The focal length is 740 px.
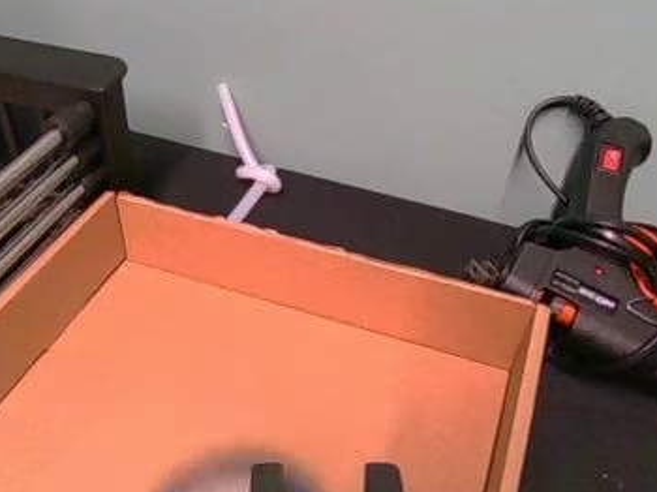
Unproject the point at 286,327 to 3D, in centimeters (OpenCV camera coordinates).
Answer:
(-1.9, 3.7, 33.3)

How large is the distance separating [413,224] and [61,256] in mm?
183

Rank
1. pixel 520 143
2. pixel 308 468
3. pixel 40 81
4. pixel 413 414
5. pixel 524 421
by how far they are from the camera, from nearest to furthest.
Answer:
pixel 524 421 → pixel 308 468 → pixel 413 414 → pixel 40 81 → pixel 520 143

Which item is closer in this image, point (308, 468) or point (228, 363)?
point (308, 468)

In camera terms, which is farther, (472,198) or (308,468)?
(472,198)

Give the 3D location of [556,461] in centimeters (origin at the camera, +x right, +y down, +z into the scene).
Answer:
(8.7, 8.3, 28.4)

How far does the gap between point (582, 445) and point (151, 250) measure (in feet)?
0.69

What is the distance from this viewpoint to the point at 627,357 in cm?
29.9

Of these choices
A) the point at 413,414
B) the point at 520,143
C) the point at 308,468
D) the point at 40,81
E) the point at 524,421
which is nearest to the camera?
the point at 524,421

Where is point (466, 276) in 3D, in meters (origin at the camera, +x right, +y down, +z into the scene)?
(0.063, 0.014, 0.341)

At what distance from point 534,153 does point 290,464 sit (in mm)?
196

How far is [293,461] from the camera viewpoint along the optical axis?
278 mm

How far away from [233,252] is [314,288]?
0.04 meters

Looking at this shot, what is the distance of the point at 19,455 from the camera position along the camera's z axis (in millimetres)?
273

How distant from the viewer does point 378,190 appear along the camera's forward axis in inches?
16.81

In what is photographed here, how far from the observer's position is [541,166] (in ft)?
1.26

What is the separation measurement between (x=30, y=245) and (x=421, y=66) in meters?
0.21

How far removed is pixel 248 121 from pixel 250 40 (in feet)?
0.16

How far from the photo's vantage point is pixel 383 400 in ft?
0.99

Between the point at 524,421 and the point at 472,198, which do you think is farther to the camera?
the point at 472,198

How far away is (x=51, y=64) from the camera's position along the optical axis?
33.5 cm

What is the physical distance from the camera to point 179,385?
0.994ft

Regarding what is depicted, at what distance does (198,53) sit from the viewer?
41.9cm
